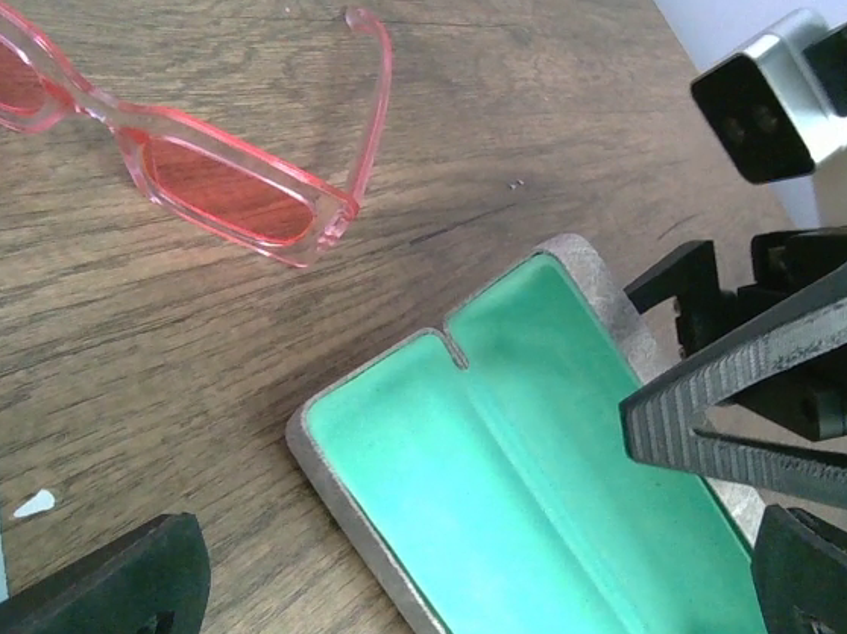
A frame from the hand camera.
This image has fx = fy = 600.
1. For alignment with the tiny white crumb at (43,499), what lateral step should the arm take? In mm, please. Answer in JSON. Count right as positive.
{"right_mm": -105}
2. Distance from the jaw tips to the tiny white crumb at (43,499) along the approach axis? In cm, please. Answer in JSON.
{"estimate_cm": 4.0}
